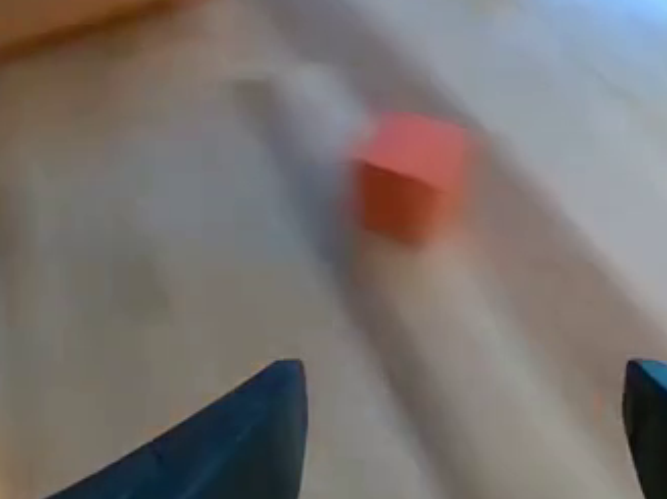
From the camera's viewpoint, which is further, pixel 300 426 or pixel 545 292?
pixel 545 292

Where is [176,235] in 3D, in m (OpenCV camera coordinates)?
(-0.053, -0.005, 0.235)

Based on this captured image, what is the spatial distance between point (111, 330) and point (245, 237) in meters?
0.053

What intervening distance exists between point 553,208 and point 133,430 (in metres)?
0.156

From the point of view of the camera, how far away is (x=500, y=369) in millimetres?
189

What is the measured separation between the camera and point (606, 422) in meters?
0.174

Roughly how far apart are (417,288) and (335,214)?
4.4cm

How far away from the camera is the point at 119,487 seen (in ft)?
0.221

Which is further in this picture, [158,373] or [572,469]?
[158,373]

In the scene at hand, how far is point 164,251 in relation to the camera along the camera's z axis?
0.230 meters

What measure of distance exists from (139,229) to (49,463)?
0.283 feet

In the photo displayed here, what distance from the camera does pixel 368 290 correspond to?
213mm

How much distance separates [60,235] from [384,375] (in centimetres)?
12.5

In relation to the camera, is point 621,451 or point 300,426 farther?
point 621,451

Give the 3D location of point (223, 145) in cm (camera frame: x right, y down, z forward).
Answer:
(-4.2, -4.0, 26.8)

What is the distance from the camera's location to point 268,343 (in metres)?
0.201

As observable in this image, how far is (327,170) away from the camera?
254mm

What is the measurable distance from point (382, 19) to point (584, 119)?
0.117 metres

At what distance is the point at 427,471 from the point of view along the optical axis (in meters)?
0.170

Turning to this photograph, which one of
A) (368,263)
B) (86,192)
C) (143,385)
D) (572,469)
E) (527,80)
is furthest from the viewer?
(527,80)

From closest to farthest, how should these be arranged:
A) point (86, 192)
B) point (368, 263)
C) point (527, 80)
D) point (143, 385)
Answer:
point (143, 385)
point (368, 263)
point (86, 192)
point (527, 80)

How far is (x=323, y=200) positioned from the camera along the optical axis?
24.3 cm

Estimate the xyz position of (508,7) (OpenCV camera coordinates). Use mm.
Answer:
(90, -124, 334)
